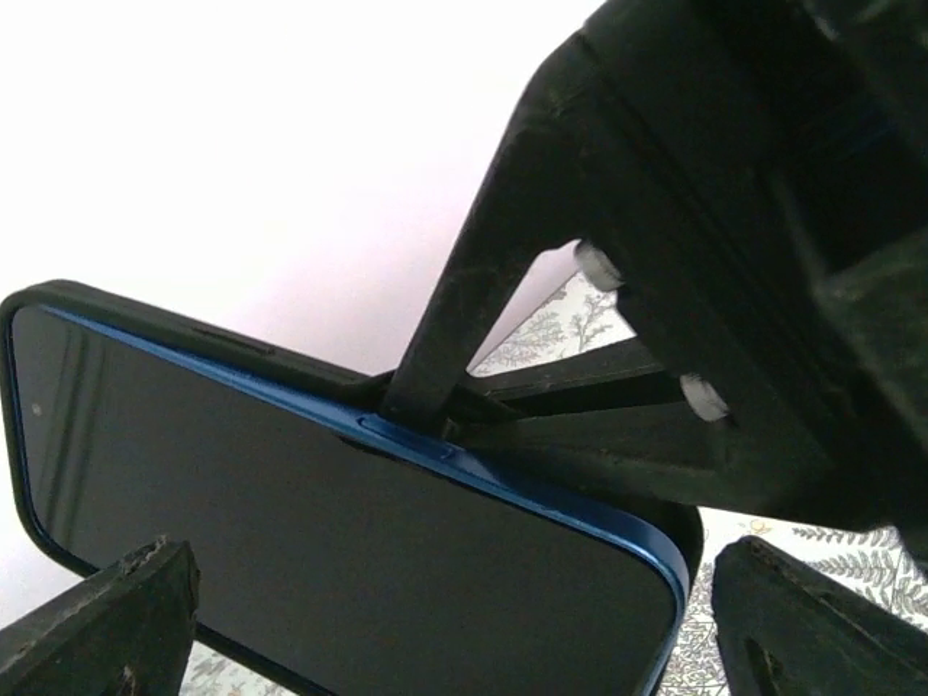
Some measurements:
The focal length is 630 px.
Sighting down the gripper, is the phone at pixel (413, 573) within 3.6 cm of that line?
Yes

